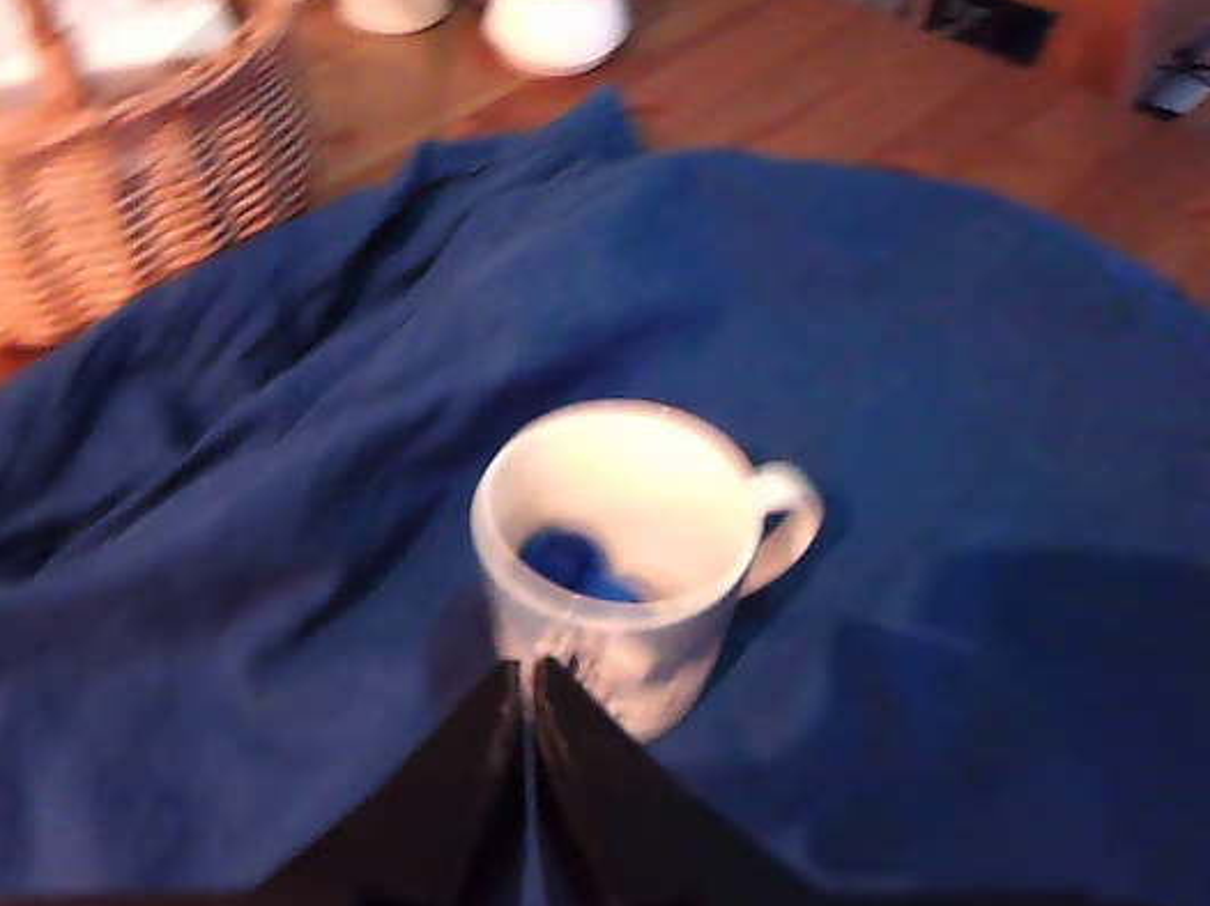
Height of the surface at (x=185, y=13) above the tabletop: 12 centimetres
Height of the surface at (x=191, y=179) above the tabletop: 8 centimetres
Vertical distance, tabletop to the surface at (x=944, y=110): 0 centimetres
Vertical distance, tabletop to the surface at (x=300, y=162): 6 centimetres
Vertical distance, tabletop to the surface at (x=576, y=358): 4 centimetres
